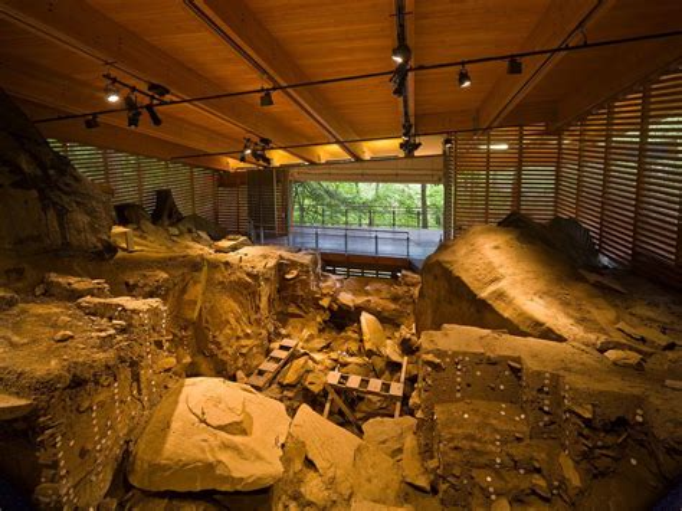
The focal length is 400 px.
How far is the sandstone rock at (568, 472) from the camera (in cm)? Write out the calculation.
Opposite edges: (561, 452), (577, 489)
True span ≈ 37.0 cm
Span in pixels = sqrt((577 - 561)^2 + (489 - 452)^2) = 40 px
Depth = focal length * true span / span in pixels = 400 * 37.0 / 40 = 370.0 cm
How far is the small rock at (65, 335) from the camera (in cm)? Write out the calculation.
Opposite edges: (53, 338), (74, 334)
True span ≈ 20.4 cm
Span in pixels = sqrt((74 - 53)^2 + (338 - 334)^2) = 21 px
Depth = focal length * true span / span in pixels = 400 * 20.4 / 21 = 388.6 cm
